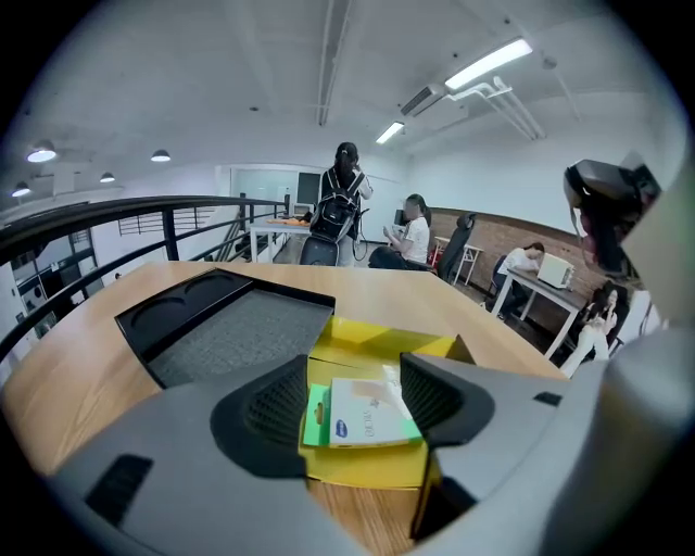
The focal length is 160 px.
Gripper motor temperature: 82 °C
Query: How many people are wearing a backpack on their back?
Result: One person is wearing a backpack.
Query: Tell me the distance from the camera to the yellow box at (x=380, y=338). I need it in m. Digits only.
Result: 0.24
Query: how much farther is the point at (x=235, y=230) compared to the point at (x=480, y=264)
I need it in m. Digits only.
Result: 1.19
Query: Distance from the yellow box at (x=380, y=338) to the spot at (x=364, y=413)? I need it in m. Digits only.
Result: 0.11
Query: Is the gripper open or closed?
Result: It is open.
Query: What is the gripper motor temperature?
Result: 82 °C
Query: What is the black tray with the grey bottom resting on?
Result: The black tray is on the wooden table.
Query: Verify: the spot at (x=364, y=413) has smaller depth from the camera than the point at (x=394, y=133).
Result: Yep
